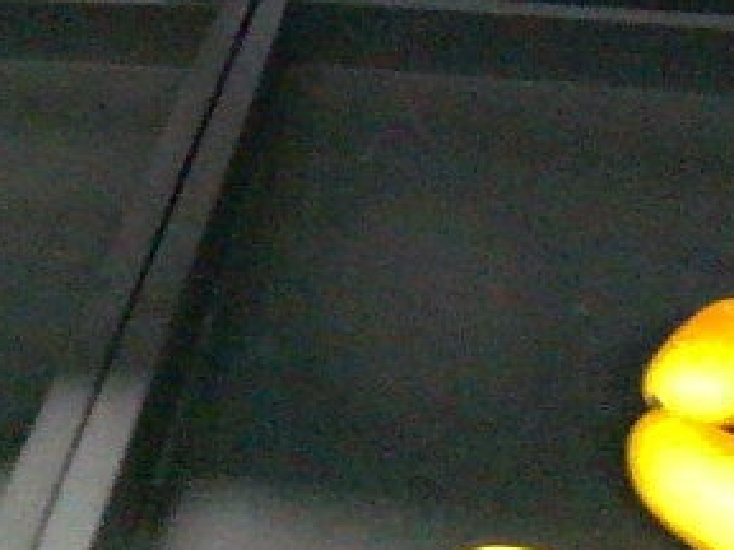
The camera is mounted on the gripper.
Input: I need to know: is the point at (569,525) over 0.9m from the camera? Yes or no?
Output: No.
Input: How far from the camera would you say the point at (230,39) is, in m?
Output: About 0.846m.
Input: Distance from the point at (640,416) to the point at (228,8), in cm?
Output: About 49.5cm.
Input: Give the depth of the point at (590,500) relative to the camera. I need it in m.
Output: About 0.584m.
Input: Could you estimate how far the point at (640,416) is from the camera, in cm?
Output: About 63.8cm.
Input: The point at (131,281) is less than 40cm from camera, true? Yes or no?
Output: No.
